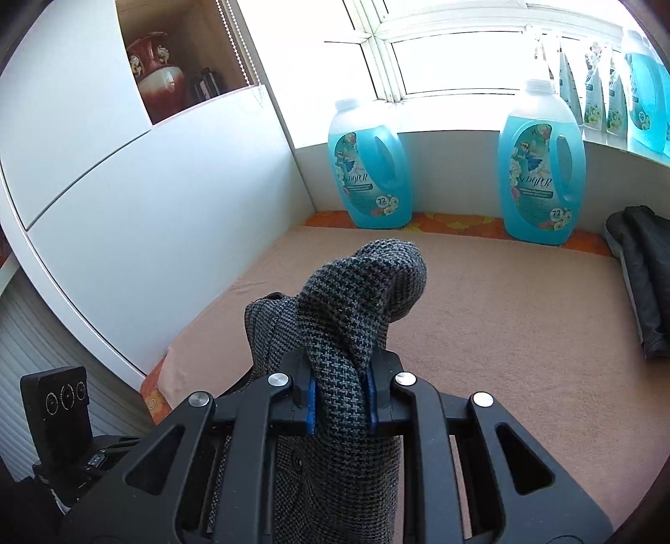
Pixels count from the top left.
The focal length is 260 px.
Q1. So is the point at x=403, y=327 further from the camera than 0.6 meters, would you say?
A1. no

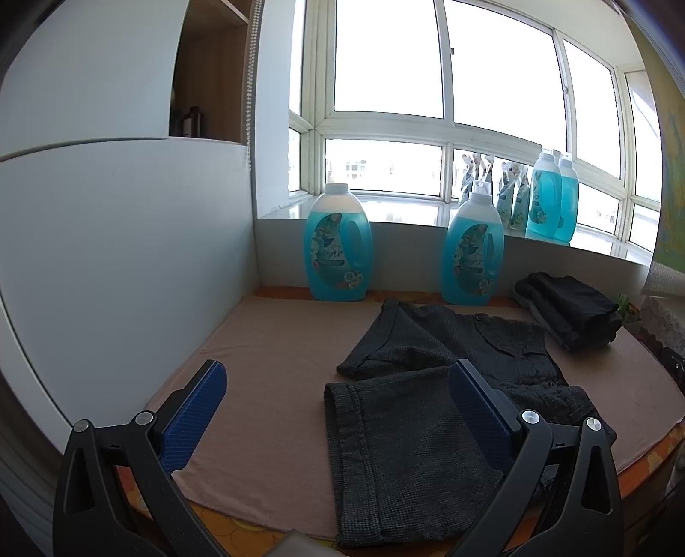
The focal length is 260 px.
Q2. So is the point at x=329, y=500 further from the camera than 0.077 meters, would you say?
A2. yes

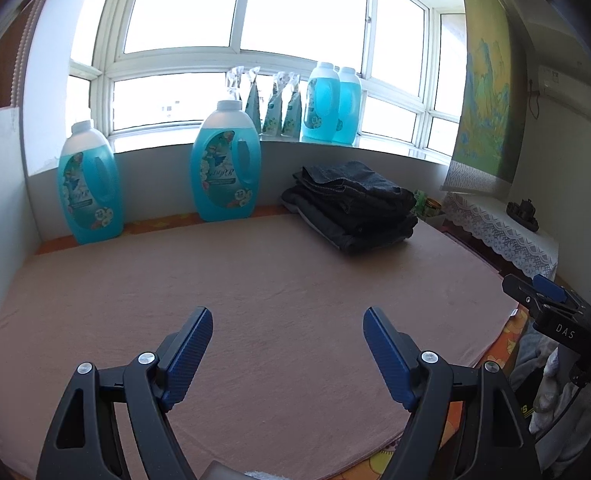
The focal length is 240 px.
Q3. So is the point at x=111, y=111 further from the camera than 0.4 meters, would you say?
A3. yes

